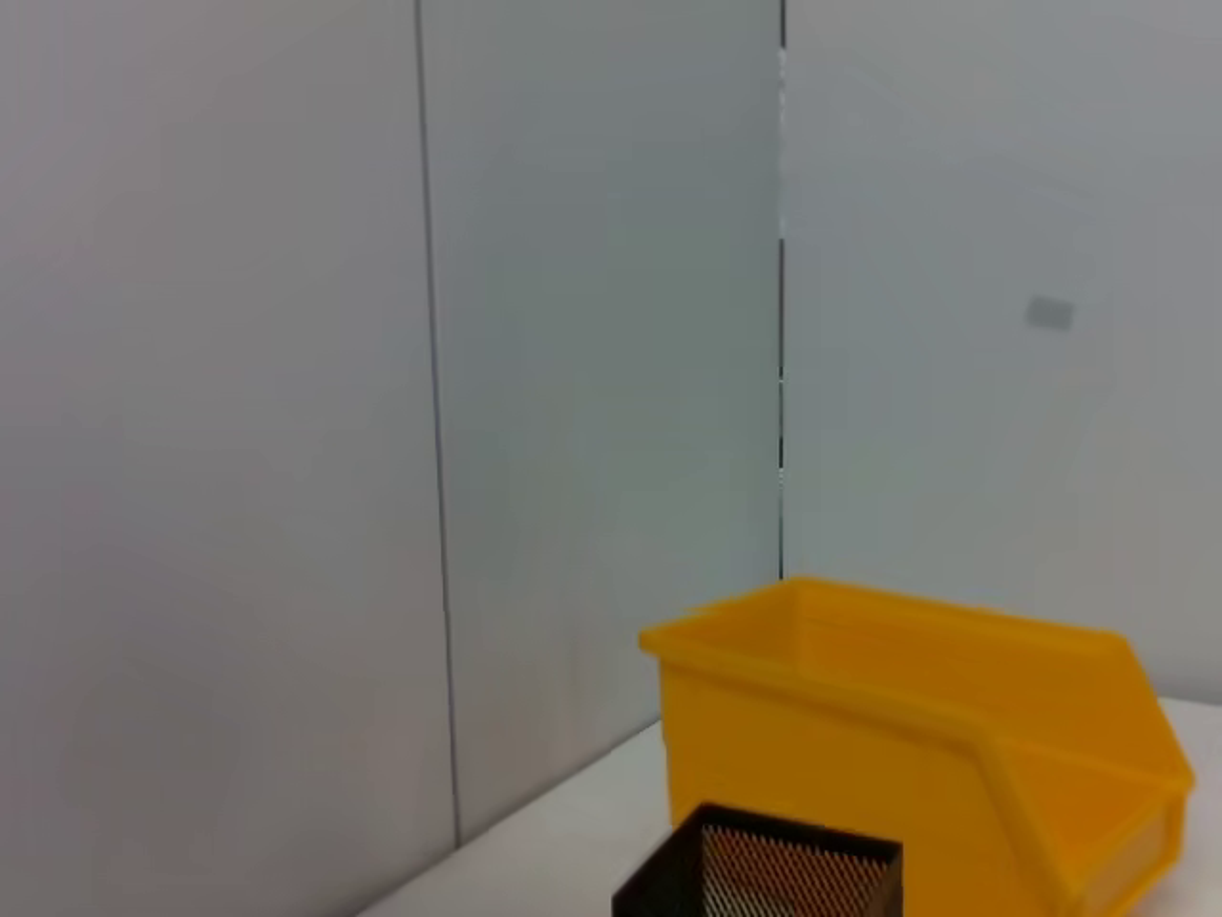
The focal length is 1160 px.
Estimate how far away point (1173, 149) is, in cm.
75.9
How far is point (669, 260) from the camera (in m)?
0.754
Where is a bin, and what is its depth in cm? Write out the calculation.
Pixel: (917, 726)
Edge pixels: (663, 711), (1181, 806)
Size in pixels = sqrt((1181 - 663)^2 + (806 - 711)^2) = 527 px
Physical size: about 23.5 cm
Distance = focal length * physical size / size in pixels = 1160 * 23.5 / 527 = 51.7 cm
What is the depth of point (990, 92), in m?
0.809
